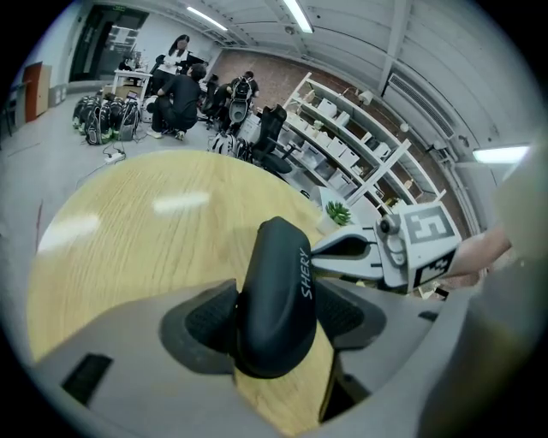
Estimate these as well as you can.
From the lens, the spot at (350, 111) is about 1648 mm away.
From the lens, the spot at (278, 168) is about 1533 mm away.
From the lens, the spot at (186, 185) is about 169 mm away.
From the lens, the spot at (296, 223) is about 274 mm away.
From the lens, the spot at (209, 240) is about 138 mm away.
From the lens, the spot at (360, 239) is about 171 mm away.
